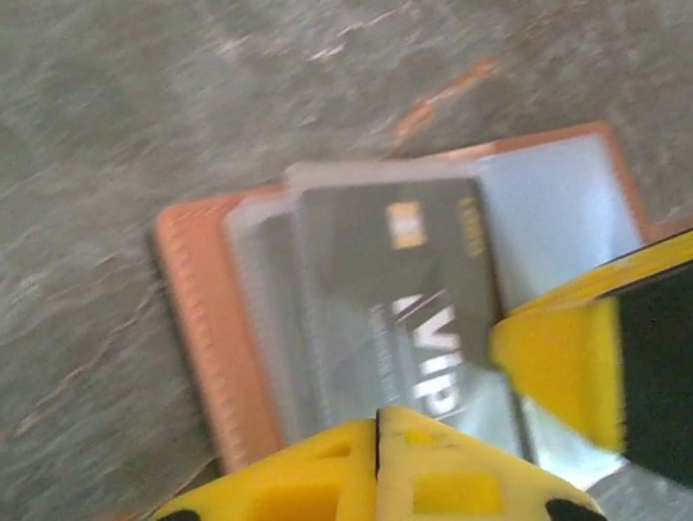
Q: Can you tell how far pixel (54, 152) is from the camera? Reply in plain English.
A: Pixel (54, 152) is at a depth of 11.5 cm.
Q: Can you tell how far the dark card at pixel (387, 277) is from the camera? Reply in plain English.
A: The dark card at pixel (387, 277) is at a depth of 13.2 cm.
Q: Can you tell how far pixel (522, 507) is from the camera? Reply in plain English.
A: Pixel (522, 507) is at a depth of 6.2 cm.
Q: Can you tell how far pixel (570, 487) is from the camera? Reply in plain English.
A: Pixel (570, 487) is at a depth of 6.6 cm.
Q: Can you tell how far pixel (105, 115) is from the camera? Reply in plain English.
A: Pixel (105, 115) is at a depth of 12.1 cm.
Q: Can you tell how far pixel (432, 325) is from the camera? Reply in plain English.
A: Pixel (432, 325) is at a depth of 13.6 cm.
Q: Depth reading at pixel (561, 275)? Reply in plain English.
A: Looking through the camera, pixel (561, 275) is about 16.4 cm away.
